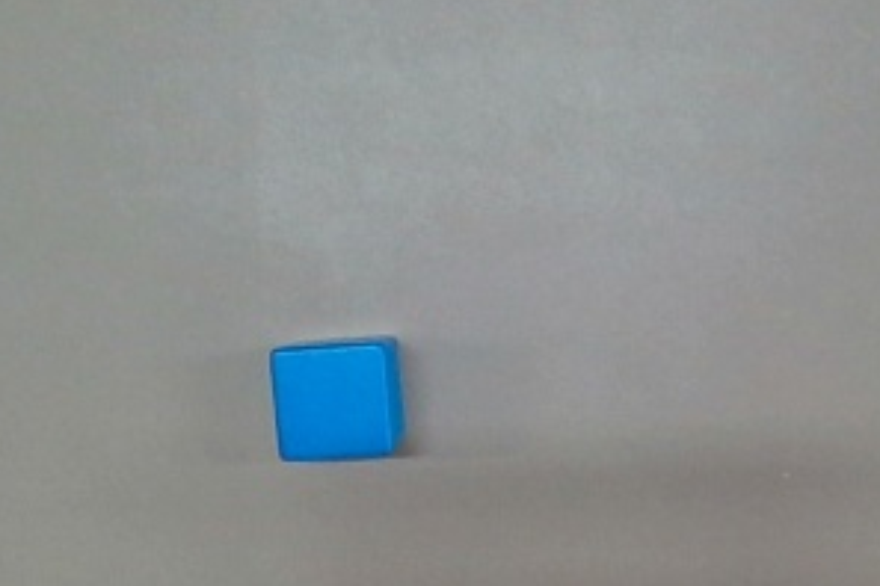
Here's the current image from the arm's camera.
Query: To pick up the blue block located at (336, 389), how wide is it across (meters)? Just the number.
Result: 0.055
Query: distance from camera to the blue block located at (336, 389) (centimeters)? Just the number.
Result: 49.5
